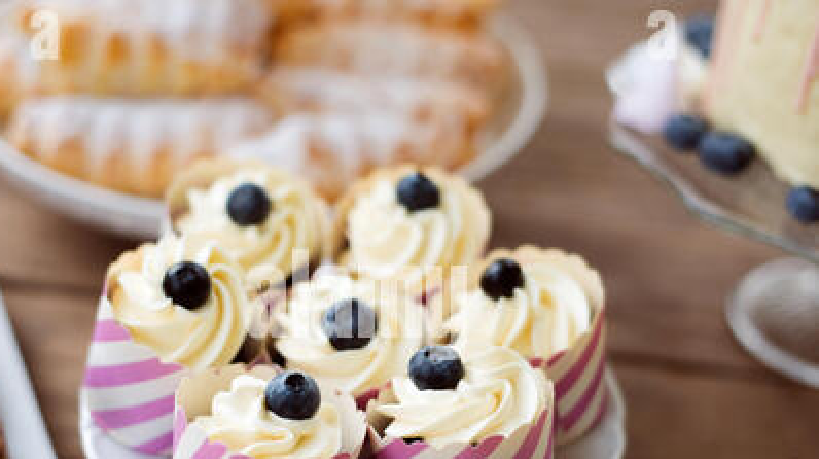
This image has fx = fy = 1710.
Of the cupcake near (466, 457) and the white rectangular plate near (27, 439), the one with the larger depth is the white rectangular plate.
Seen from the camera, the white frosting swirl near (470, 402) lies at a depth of 23.2 in.
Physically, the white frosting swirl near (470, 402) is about 2.3 in in length.
